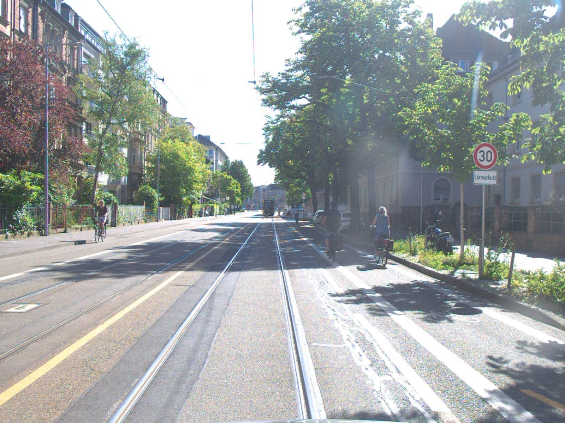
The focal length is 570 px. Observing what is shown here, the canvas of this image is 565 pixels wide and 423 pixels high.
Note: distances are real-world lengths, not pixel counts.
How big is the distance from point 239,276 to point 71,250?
412 inches

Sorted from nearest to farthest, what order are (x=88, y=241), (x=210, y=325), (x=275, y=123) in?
(x=210, y=325) → (x=88, y=241) → (x=275, y=123)

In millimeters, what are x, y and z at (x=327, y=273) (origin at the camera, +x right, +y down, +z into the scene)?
(1098, 1436, 13834)

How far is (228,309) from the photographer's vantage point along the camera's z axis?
8.75m

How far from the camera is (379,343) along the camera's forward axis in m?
6.80

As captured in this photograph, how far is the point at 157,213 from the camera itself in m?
54.7

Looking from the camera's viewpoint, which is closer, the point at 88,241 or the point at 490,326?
the point at 490,326

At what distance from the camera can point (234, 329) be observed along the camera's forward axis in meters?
7.23

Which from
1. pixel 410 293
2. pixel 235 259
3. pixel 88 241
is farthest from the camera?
pixel 88 241

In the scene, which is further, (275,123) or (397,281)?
(275,123)

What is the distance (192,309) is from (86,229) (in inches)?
1037

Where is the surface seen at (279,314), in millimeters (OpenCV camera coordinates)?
(-46, 1451, 8402)

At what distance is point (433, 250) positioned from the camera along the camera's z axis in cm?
1774

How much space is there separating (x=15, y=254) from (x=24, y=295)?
370 inches

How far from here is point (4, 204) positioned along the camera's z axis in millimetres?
24213

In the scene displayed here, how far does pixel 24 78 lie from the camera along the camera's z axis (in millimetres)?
24468

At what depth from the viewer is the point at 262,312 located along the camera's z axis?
852 cm

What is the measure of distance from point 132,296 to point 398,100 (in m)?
22.9

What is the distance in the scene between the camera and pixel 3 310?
8402 mm

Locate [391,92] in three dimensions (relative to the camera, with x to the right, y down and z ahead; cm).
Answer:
(553, -574, 2877)

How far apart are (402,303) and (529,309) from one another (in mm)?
2030

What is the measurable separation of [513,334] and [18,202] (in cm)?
2141

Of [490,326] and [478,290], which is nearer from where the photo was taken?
[490,326]
